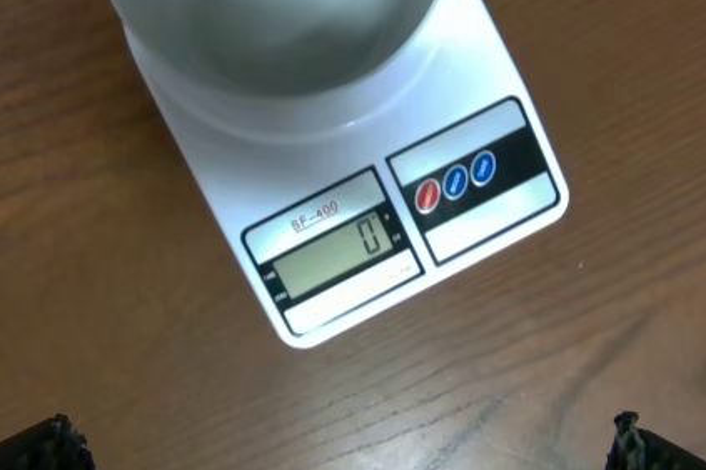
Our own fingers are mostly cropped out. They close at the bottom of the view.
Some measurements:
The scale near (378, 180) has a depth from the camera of 24.3 cm.
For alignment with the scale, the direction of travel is right.
